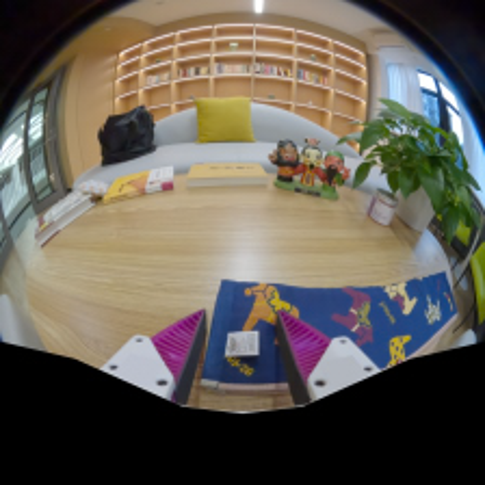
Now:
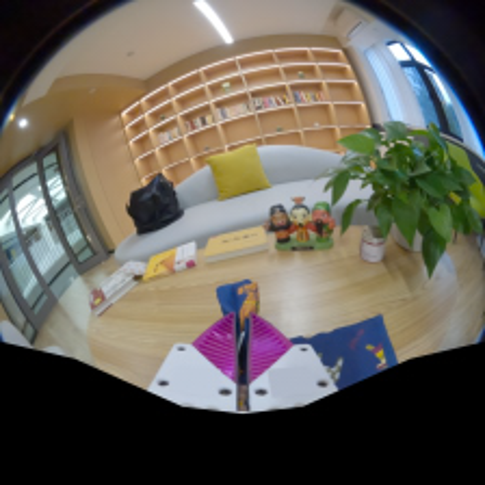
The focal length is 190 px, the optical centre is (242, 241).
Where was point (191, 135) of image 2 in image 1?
[180, 82]
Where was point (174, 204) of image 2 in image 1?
[149, 137]
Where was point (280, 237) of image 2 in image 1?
[283, 174]
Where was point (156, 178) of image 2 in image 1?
[137, 109]
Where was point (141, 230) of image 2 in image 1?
[107, 160]
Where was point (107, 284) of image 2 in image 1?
[58, 207]
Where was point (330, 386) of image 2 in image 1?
on the gripper
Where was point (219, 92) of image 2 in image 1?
[224, 49]
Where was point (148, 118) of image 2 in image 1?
[143, 59]
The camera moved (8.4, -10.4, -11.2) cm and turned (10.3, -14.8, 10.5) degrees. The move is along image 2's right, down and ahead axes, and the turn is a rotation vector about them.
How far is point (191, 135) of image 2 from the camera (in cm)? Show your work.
Same point in image 1: (180, 82)
Lens distortion: too large to triangulate
Estimated depth: about 260.7 cm
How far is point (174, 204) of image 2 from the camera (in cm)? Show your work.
Same point in image 1: (149, 137)
Lens distortion: too large to triangulate
Estimated depth: about 126.9 cm
